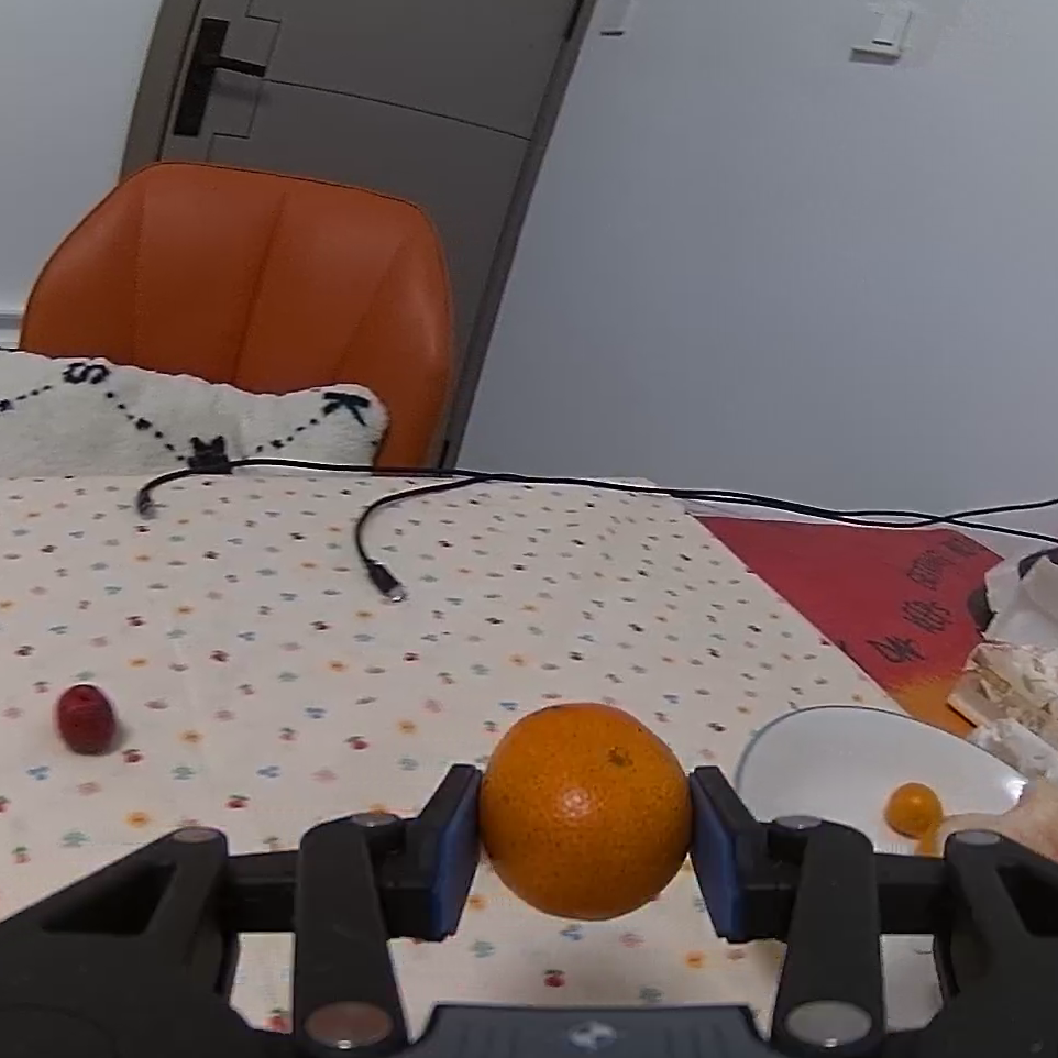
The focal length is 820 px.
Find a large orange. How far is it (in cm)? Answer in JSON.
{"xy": [582, 792], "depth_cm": 12.9}
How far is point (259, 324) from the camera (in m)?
0.818
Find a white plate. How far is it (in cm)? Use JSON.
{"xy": [831, 762], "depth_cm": 35.9}
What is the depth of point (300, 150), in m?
1.381
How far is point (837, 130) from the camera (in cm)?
103.8
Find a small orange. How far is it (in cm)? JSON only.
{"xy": [912, 812], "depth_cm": 34.7}
